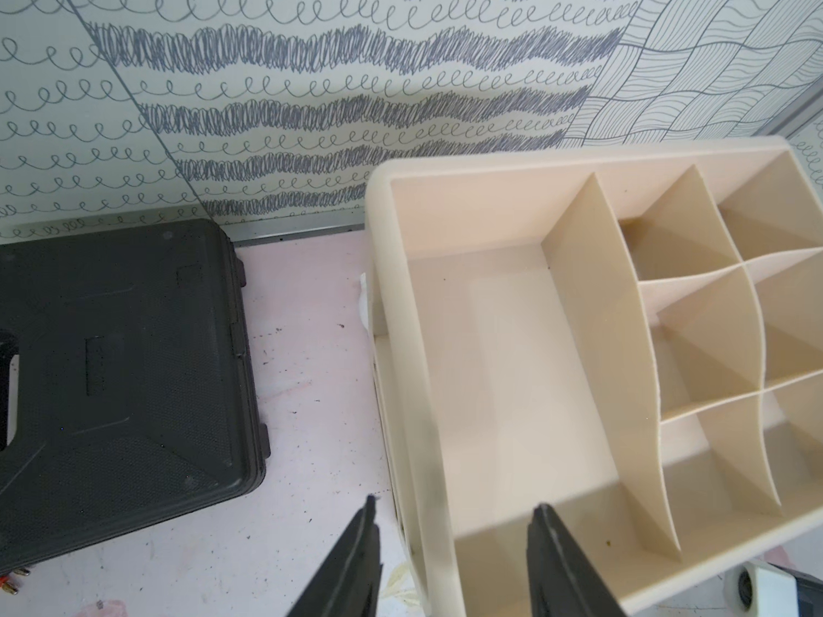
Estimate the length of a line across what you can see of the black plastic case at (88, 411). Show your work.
Actual size ≈ 22.7 cm
Edges: (64, 237), (106, 539)
Size in pixels = √((106 − 64)² + (539 − 237)²) = 305 px
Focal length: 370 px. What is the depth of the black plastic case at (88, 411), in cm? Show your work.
Depth = focal length × actual size ÷ size in pixels = 370 × 22.7 ÷ 305 = 27.5 cm
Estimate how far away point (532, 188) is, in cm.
15.0
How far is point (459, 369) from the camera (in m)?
0.18
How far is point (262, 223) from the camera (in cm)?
42.8
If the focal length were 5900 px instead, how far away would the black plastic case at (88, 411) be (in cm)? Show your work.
Depth = focal length × actual size ÷ size in pixels = 5900 × 22.7 ÷ 305 = 439.1 cm
